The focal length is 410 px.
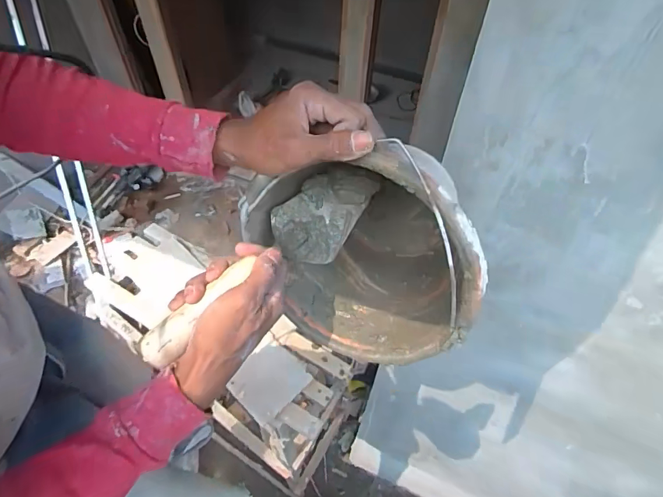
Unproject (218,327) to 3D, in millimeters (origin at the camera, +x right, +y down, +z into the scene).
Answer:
(-89, 63, 324)

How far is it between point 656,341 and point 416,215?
56.8 cm

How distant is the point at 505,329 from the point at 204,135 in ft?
2.825

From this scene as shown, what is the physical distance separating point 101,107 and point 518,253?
0.664 meters

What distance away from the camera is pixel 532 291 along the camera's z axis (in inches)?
30.78

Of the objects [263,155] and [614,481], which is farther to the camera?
[614,481]

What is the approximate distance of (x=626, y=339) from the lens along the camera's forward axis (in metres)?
0.771

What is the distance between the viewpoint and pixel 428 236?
0.526 m

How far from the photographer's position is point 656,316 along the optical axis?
70.1 cm

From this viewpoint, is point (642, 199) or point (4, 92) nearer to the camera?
point (4, 92)

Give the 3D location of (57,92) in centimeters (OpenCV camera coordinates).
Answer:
(-22.6, -12.9, 34.1)

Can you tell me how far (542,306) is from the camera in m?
0.794

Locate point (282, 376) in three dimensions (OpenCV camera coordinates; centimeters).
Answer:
(-16.0, 41.5, 133.6)

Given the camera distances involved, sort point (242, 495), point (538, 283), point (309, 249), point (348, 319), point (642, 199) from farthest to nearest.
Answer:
1. point (538, 283)
2. point (242, 495)
3. point (642, 199)
4. point (348, 319)
5. point (309, 249)

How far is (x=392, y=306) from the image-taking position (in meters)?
0.495

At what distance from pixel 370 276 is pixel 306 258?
13.7 cm

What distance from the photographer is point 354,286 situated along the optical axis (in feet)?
1.751

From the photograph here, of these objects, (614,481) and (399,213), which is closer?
(399,213)

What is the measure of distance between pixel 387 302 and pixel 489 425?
103.5 centimetres

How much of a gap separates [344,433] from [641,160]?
7.877 feet

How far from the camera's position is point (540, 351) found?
92.3cm

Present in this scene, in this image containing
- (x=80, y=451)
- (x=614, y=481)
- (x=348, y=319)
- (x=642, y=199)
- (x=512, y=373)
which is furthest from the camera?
(x=614, y=481)

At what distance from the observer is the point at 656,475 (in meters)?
1.082
